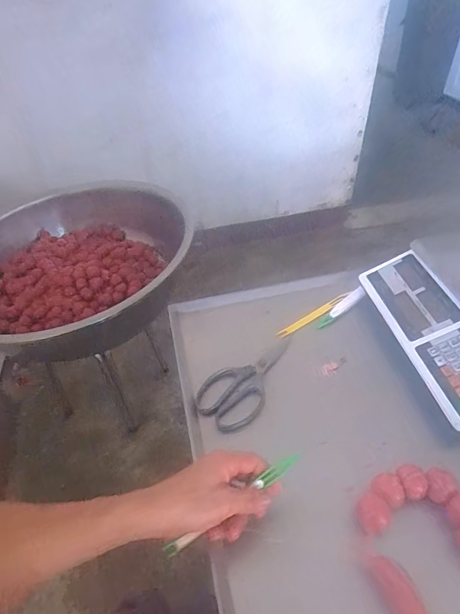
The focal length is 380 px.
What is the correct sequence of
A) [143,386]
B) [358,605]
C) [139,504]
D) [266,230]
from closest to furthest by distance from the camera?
[139,504], [358,605], [143,386], [266,230]

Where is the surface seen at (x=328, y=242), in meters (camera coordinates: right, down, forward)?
(0.533, -0.352, 2.065)

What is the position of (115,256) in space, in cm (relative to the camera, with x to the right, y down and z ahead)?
(-35.2, -15.6, 117.3)

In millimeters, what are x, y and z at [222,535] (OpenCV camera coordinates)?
(-8, 242, 403)

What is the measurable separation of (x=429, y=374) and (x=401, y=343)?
6.4cm

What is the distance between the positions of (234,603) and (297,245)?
1.723 meters

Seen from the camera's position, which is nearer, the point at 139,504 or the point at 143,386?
the point at 139,504

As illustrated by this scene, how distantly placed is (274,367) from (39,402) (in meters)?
1.079

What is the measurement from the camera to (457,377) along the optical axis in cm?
53.1

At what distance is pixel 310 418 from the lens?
55.2 centimetres

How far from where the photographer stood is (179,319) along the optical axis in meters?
0.685

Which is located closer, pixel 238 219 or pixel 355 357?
pixel 355 357

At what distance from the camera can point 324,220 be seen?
2129 mm

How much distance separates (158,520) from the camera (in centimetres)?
36.2

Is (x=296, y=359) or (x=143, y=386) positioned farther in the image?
(x=143, y=386)

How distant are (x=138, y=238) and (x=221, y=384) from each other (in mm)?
922

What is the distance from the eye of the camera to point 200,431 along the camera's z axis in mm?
546

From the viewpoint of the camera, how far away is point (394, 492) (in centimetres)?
43.9

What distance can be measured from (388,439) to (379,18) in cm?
188.8

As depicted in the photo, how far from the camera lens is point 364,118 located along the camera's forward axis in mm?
1895

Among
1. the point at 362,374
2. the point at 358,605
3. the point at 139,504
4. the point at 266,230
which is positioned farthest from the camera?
the point at 266,230

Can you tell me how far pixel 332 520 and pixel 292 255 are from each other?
1636 mm

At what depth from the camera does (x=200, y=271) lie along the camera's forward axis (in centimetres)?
191.6
